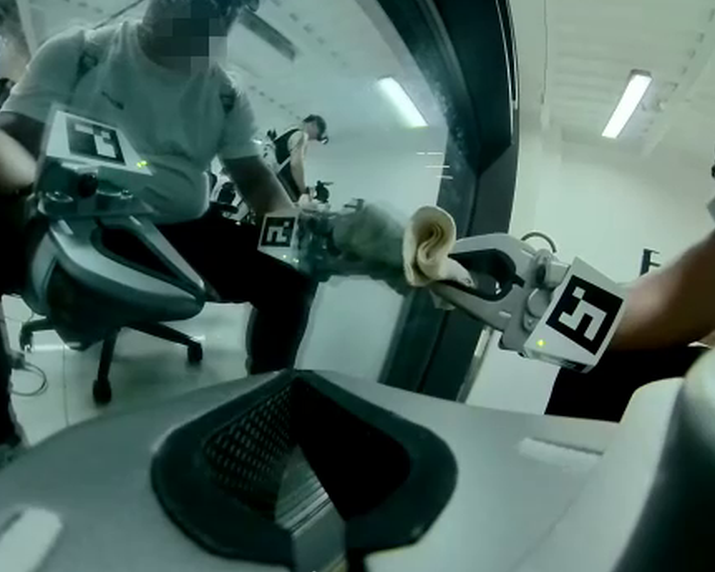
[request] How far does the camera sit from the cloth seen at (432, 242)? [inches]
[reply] 9.4 in.
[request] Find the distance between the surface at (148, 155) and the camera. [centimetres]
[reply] 33.5 cm.
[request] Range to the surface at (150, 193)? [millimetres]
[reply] 356 mm.
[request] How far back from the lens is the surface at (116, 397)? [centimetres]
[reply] 45.9 cm.
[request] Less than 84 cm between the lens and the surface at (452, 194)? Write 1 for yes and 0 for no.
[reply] 1
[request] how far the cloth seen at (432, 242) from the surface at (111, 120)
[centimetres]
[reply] 55.2 cm.
